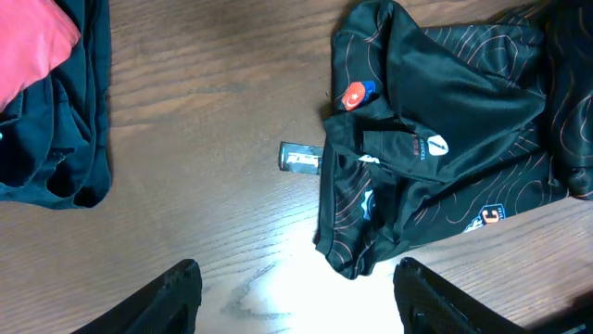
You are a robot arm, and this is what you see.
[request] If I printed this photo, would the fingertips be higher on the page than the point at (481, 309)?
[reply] yes
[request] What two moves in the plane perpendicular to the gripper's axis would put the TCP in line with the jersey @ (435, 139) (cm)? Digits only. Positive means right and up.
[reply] (+13.8, -3.5)
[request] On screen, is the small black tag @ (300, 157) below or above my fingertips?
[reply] above
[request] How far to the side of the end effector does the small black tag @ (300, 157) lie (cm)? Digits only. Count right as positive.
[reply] +0.2
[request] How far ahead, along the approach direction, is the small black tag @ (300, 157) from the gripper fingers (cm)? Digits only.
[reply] 22.6
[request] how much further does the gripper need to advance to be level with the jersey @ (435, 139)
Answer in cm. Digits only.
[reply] 21.3
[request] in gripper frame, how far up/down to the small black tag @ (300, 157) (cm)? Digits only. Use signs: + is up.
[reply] -6.1
